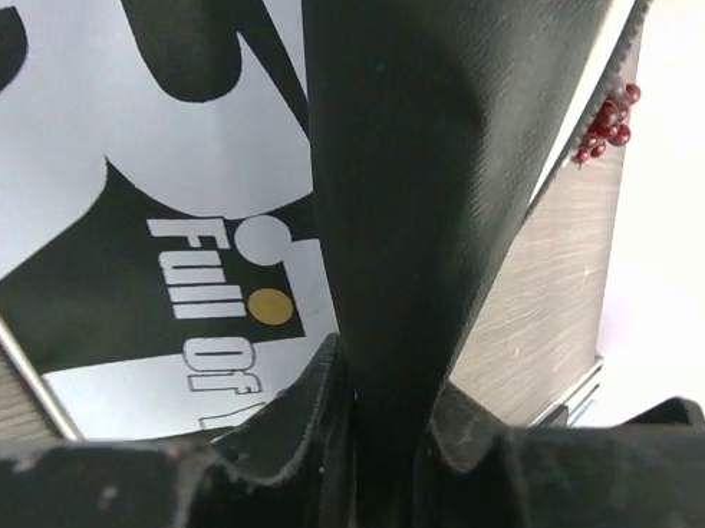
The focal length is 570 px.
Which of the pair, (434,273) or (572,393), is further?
(572,393)

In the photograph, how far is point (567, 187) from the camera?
0.575 m

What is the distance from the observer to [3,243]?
0.162m

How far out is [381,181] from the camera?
8.2 centimetres

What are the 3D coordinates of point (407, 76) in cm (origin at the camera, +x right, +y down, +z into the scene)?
(0.7, -2.4, 7.3)

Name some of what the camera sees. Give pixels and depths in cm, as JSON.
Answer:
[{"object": "bag", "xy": [424, 116], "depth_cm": 7.5}]

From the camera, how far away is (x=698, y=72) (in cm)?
74.4

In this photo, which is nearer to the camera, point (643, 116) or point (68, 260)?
point (68, 260)

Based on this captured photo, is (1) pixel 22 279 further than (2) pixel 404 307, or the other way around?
(1) pixel 22 279

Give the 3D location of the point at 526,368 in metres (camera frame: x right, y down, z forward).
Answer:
(0.176, 0.105, 0.556)

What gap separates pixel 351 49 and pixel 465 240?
0.031 m

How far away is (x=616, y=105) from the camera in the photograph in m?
0.458

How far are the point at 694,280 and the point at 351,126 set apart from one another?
2.767ft

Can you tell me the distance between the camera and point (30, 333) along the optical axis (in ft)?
0.560

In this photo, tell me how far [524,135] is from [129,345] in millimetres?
161

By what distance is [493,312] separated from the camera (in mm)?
458

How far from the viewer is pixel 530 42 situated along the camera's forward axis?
71mm

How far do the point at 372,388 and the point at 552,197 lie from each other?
1.600 feet
